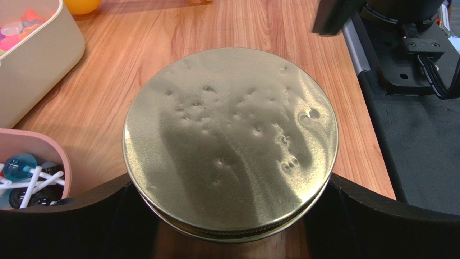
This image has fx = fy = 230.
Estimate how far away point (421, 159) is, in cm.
15.2
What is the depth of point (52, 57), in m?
0.175
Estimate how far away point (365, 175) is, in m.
0.149
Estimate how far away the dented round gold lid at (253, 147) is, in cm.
8.1
